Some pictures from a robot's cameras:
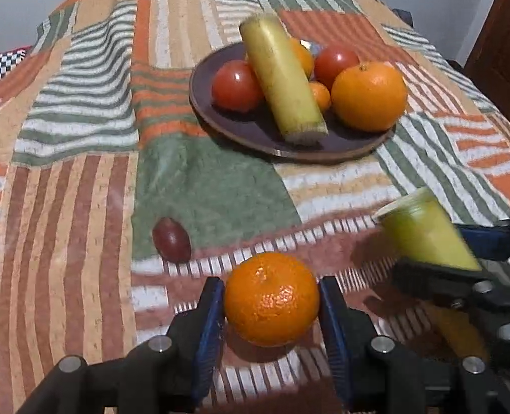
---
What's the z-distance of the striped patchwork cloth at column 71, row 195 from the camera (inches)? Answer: 7.6 inches
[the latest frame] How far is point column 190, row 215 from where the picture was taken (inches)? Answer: 7.6 inches
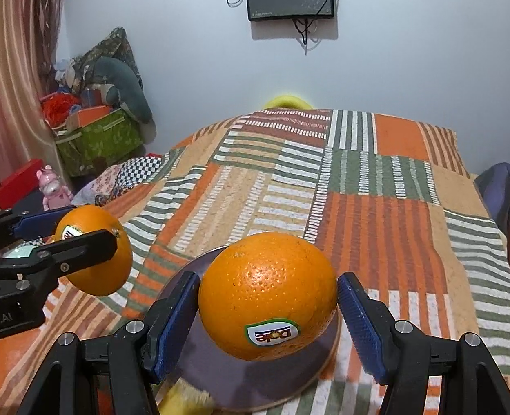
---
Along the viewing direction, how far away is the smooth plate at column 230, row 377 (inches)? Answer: 7.4 inches
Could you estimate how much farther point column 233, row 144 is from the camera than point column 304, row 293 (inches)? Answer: 15.4 inches
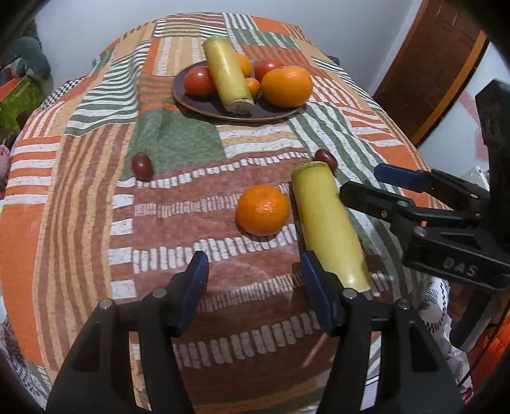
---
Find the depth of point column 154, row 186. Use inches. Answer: 5.9 inches
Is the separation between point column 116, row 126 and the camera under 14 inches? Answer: Yes
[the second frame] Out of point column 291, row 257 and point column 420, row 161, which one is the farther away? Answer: Point column 420, row 161
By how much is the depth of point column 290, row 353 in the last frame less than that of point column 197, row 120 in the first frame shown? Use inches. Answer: 6.2 inches
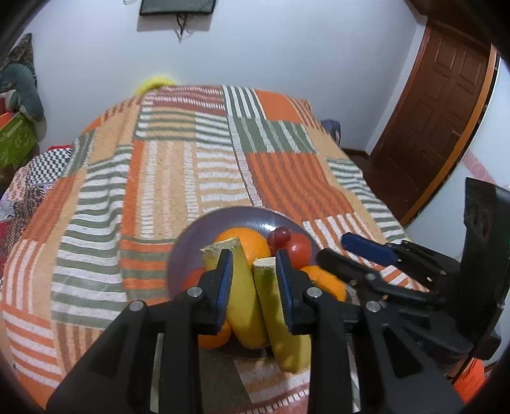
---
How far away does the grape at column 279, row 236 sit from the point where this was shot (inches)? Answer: 8.7 inches
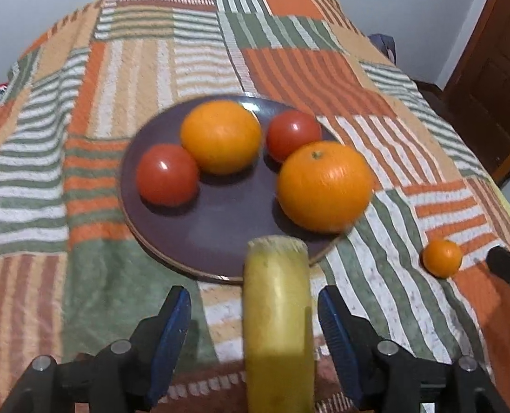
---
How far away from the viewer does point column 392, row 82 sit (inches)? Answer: 16.5 inches
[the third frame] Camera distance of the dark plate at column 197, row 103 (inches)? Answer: 8.4 inches
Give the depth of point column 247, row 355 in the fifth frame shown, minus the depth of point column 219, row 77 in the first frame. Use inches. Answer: -4.1 inches
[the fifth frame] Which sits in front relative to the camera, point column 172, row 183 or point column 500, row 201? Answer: Point column 172, row 183
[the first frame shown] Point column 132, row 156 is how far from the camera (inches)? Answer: 9.0 inches
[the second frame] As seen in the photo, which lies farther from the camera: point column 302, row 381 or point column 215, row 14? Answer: Point column 215, row 14
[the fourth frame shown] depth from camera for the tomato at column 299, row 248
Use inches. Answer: 8.2 inches
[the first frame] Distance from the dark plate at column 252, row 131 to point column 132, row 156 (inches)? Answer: 3.8 inches
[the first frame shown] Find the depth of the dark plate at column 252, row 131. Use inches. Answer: 9.5 inches
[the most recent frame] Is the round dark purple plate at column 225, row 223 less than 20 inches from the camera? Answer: Yes
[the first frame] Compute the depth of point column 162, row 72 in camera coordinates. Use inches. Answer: 11.2 inches
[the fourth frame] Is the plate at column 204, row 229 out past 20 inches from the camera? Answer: No
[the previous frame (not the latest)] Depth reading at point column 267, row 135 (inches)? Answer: 17.0 inches
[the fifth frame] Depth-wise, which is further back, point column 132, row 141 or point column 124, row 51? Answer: Point column 124, row 51
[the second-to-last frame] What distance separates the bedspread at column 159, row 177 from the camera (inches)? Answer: 10.7 inches
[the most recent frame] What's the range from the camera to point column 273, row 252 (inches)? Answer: 5.8 inches
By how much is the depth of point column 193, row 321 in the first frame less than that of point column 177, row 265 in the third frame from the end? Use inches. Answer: 1.1 inches
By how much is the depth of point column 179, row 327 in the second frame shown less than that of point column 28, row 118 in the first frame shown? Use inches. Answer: 5.6 inches
